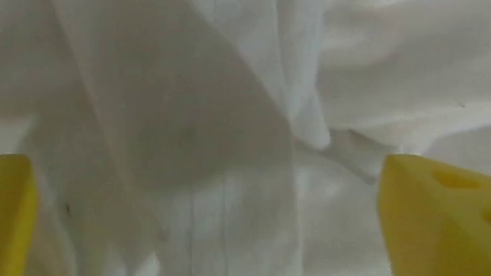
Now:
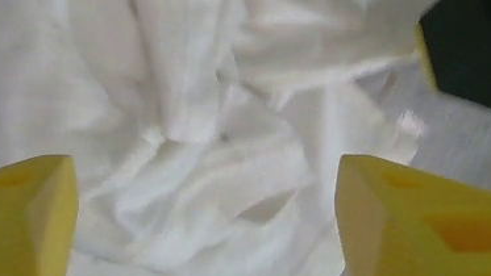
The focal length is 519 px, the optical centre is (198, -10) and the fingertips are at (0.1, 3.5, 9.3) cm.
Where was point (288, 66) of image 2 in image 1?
[430, 96]
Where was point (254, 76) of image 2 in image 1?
[360, 119]
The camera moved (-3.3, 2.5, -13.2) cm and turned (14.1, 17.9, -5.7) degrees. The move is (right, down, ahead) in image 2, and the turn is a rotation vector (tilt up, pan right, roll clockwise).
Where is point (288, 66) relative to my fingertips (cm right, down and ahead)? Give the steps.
Same point in image 1: (430, 96)
Lens distortion: small
Without the rotation = (430, 96) rotated by (-14.1, -17.9, 5.7) degrees = (248, 240)
Shift in y = 240 - 66 = 174 px
Pixels from centre = 240 - (-10) = 250 px
Depth = (focal length · move down - pixels from centre · move ahead) / shift = (519 · 2.5 - 250 · (-13.2)) / 174 = (1297.5 - (-3300)) / 174 = 4597.5 / 174 = 26.4 cm
Right of the camera = (x - centre x) · depth / focal length = (288 - 198) · 26.4 / 519 = 4.6 cm
Down from the camera = (y - centre y) · depth / focal length = (66 - (-10)) · 26.4 / 519 = 3.9 cm
Offset = (right, down, depth) - fingertips = (4.6, 3.9, 26.4) - (0.1, 3.5, 9.3) = (4.5, 0.4, 17.1) cm
Between the fingers? no
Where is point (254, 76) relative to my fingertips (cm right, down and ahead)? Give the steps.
Same point in image 1: (360, 119)
Lens distortion: small
Without the rotation = (360, 119) rotated by (-14.1, -17.9, 5.7) degrees = (179, 266)
Shift in y = 266 - 76 = 190 px
Pixels from centre = 266 - (-10) = 276 px
Depth = (focal length · move down - pixels from centre · move ahead) / shift = (519 · 2.5 - 276 · (-13.2)) / 190 = (1297.5 - (-3643.2)) / 190 = 4940.7 / 190 = 26.0 cm
Right of the camera = (x - centre x) · depth / focal length = (254 - 198) · 26.0 / 519 = 2.8 cm
Down from the camera = (y - centre y) · depth / focal length = (76 - (-10)) · 26.0 / 519 = 4.3 cm
Offset = (right, down, depth) - fingertips = (2.8, 4.3, 26.0) - (0.1, 3.5, 9.3) = (2.7, 0.8, 16.7) cm
Between the fingers? no
